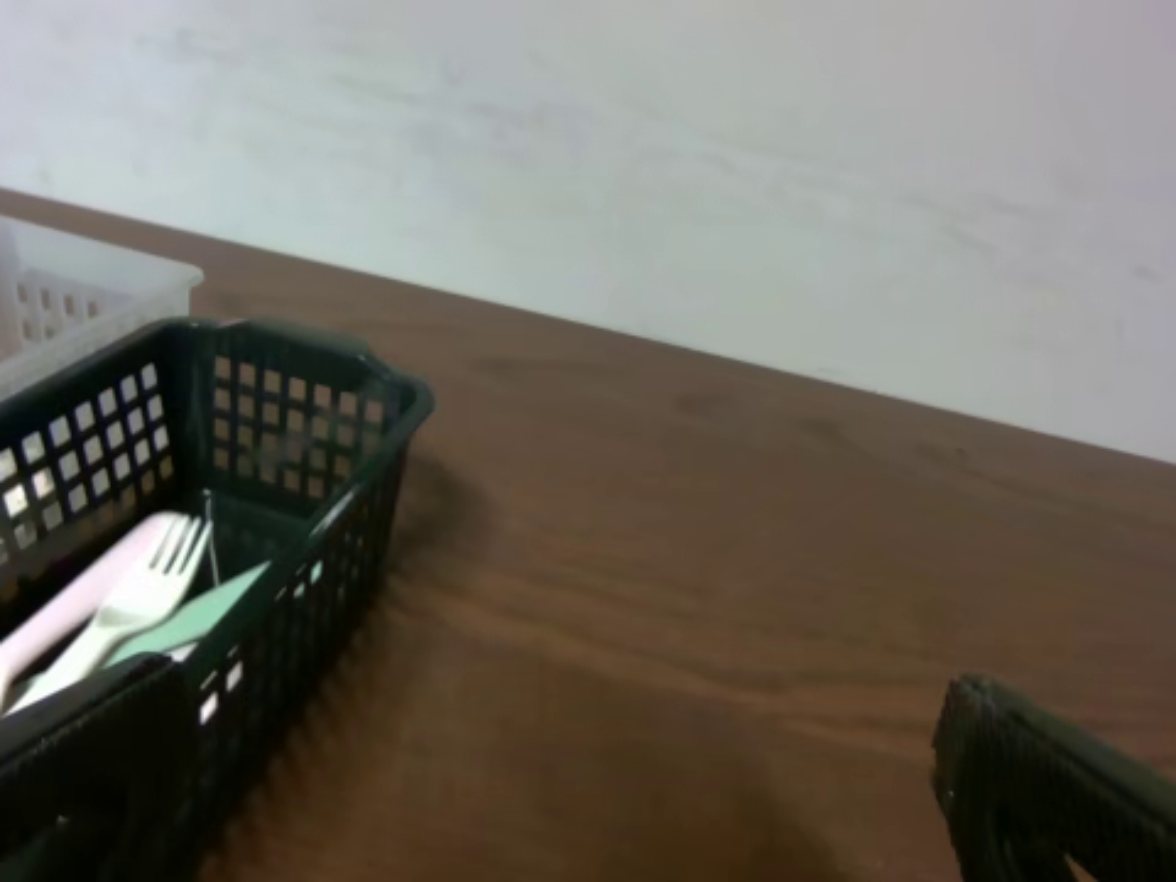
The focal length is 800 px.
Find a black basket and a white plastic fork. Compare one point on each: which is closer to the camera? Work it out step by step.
Black basket: pixel (238, 425), depth ≈ 35.8 cm
White plastic fork: pixel (140, 601), depth ≈ 29.5 cm
Comparison: 29.5 < 35.8
Closer to the camera: white plastic fork
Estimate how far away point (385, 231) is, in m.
0.616
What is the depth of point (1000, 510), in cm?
48.9
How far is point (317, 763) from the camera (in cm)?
27.2
